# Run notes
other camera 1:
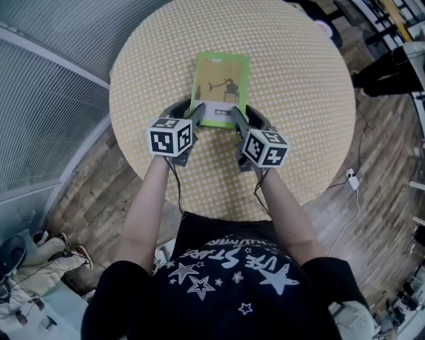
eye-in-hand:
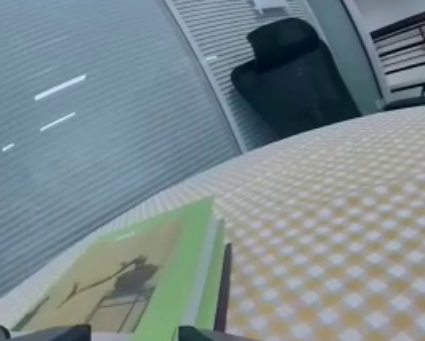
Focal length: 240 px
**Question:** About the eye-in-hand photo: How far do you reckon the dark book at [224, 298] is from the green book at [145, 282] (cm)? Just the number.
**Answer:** 8.1

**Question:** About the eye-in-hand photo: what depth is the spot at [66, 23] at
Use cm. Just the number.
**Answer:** 68.0

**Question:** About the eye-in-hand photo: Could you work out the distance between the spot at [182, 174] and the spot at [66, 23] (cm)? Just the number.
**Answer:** 67.0

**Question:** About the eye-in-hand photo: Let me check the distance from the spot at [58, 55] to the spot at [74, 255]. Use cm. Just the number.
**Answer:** 63.9

